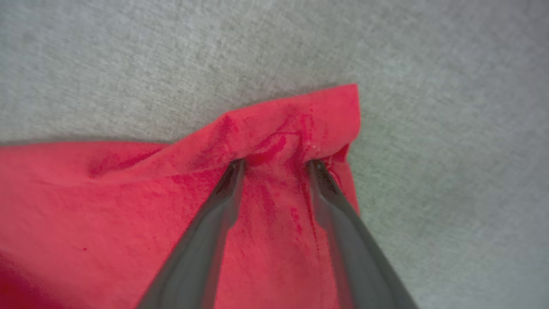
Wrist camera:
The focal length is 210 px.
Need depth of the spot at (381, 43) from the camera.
~0.078 metres
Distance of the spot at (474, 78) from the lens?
~0.086 metres
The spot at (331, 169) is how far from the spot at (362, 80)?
~0.044 metres
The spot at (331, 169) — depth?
~0.105 metres
